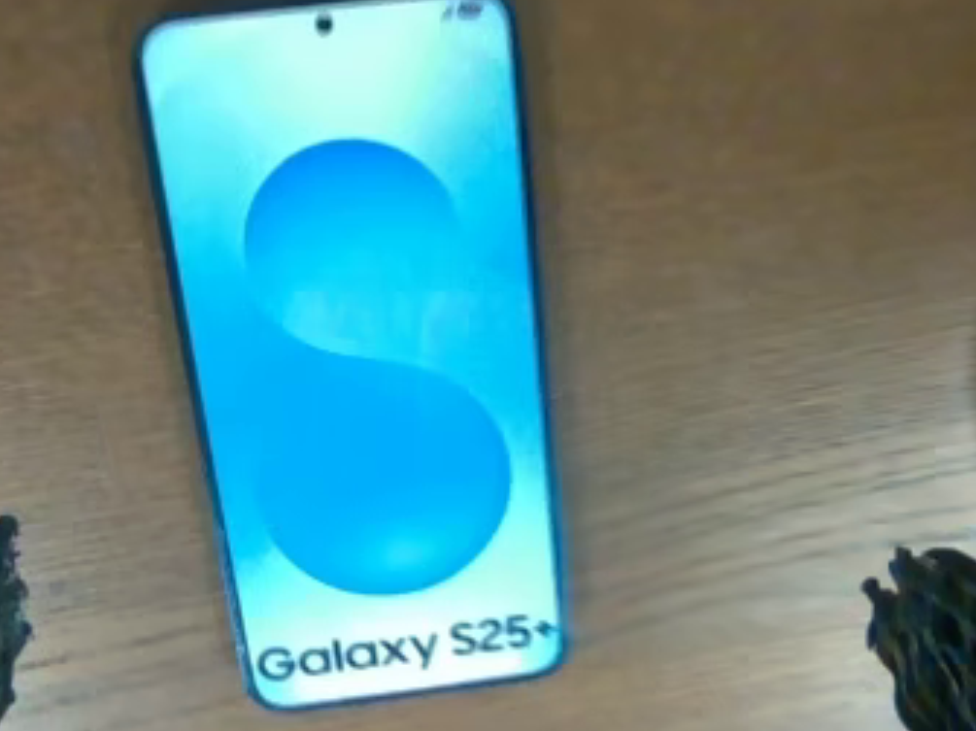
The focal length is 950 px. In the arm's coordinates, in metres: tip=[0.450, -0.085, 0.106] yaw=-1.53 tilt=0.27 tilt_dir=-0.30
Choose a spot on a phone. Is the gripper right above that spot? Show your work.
Phone: pixel (336, 135)
Spot straight below the gripper: (419, 314)
Error right in the image ≈ -0.017 m
Error up in the image ≈ 0.038 m
Image right, in the arm's axes = (cos(yaw), sin(yaw)) = (cos(-1.53), sin(-1.53)) = (0.041, -0.999)
Image up, in the arm's axes = (-sin(yaw), cos(yaw)) = (0.999, 0.041)
Move = error right × image right + error up × image up = -0.017 × (0.041, -0.999) + 0.038 × (0.999, 0.041) = (0.037, 0.019) m
Target = tip + move = (0.450, -0.085) + (0.037, 0.019) = (0.487, -0.066) m
Distance to move = √(0.037² + 0.019²) = 0.042 m
Lined up (within 0.02 m)? 0.042 ≥ 0.02, so no
